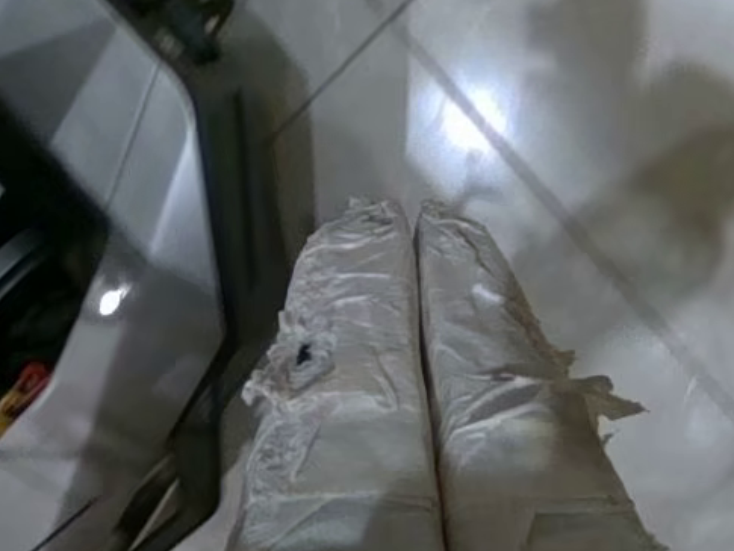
From where the picture was taken, the spot at (575,218) is about 69 cm away.
Seen from the camera, the spot at (21,235) lies at a depth of 61 cm.
The range from the camera to the spot at (9,58) is 53 cm.
Between the spot at (144,115) and the spot at (371,136), the one that lies farther from the camera is the spot at (371,136).
Seen from the camera, the spot at (704,179) lies at a depth of 66 cm.
The camera sees the spot at (521,197) at a depth of 70 cm.
